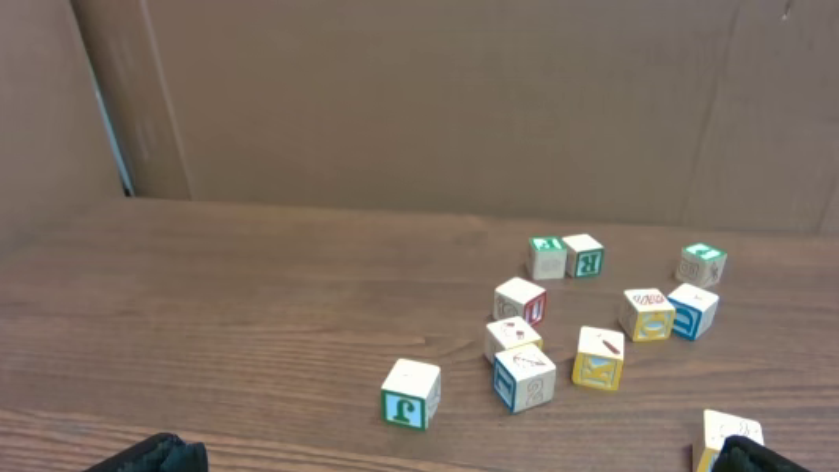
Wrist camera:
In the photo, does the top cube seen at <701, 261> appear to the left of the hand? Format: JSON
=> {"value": false}
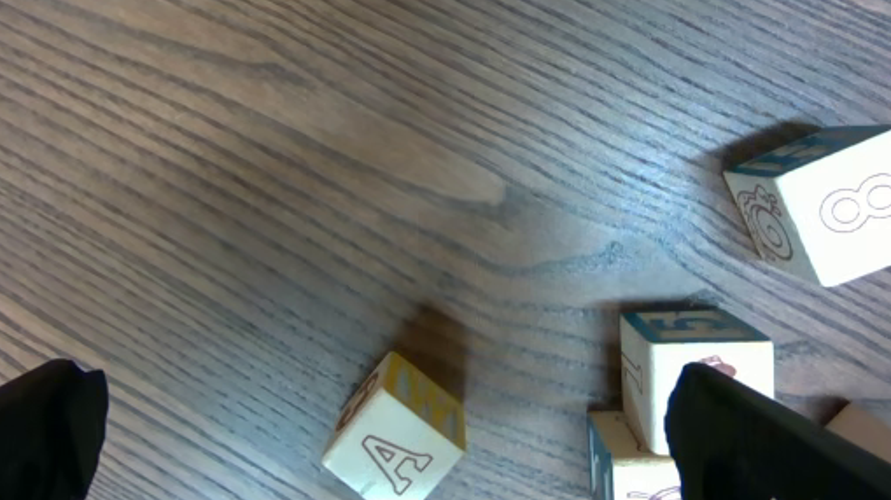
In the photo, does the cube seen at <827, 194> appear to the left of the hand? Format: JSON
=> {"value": false}
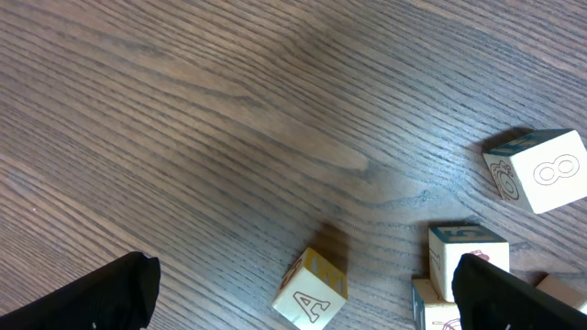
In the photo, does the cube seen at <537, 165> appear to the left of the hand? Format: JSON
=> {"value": false}
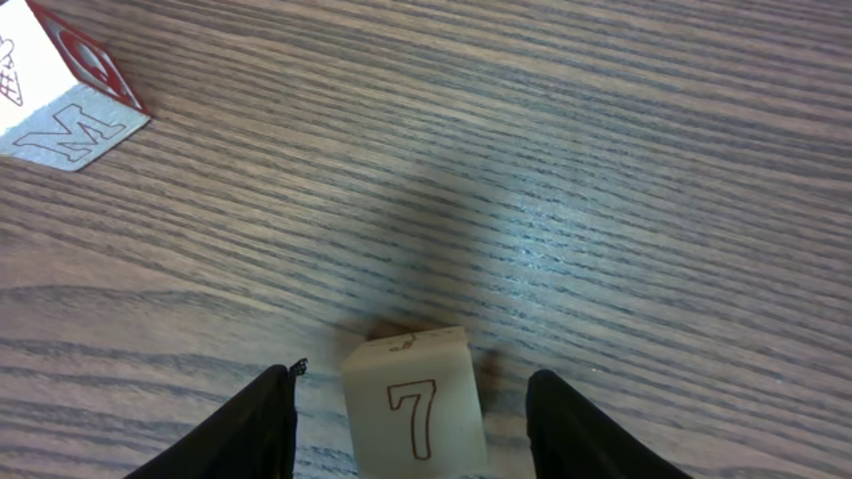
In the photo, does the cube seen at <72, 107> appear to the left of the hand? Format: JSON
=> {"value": true}
